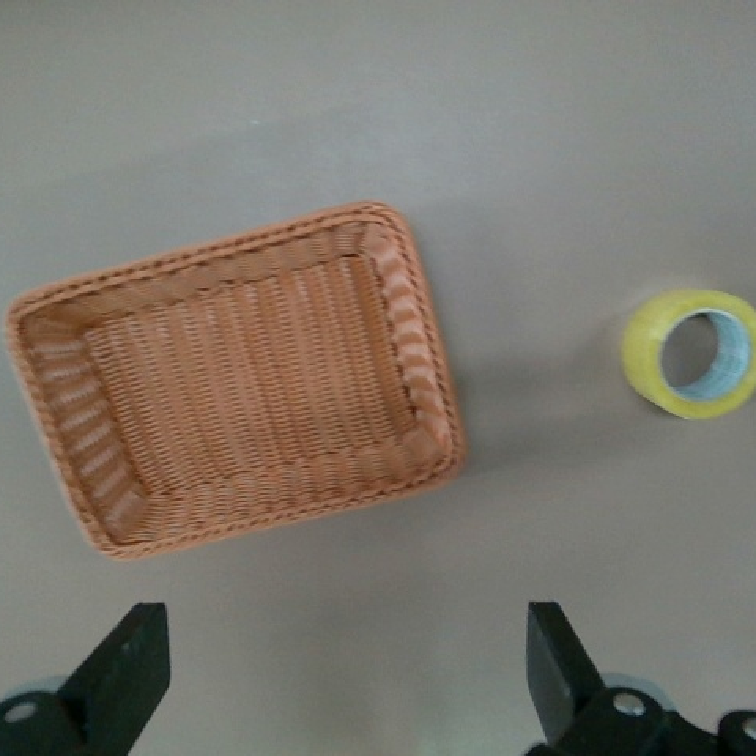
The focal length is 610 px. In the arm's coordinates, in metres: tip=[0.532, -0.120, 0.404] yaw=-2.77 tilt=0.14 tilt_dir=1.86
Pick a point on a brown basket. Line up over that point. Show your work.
Brown basket: at (248, 381)
Going straight down, the gripper lands at: (381, 352)
Offset right in the image ~ -0.124 m
Offset up in the image ~ -0.026 m
Image right, in the arm's axes = (cos(yaw), sin(yaw)) = (cos(-2.77), sin(-2.77)) = (-0.932, -0.363)
Image up, in the arm's axes = (-sin(yaw), cos(yaw)) = (0.363, -0.932)
Move = offset right * image right + offset up * image up = -0.124 * (-0.932, -0.363) + (-0.026) * (0.363, -0.932) = (0.106, 0.069) m
New position = tip + move = (0.532, -0.120) + (0.106, 0.069) = (0.638, -0.051) m
Length of the move = sqrt(0.106**2 + 0.069**2) = 0.126 m
Lined up before the move (within 0.02 m)? 0.126 >= 0.02, so no
